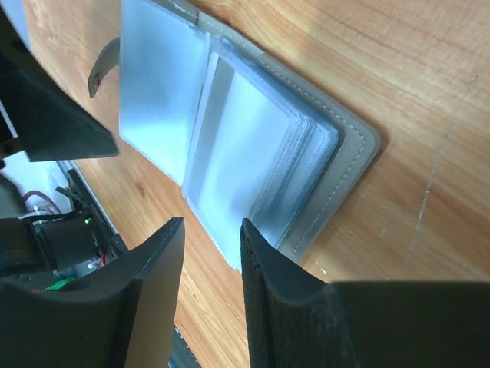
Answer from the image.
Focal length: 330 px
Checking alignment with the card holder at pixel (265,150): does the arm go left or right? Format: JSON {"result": "right"}
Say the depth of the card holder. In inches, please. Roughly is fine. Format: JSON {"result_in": 5}
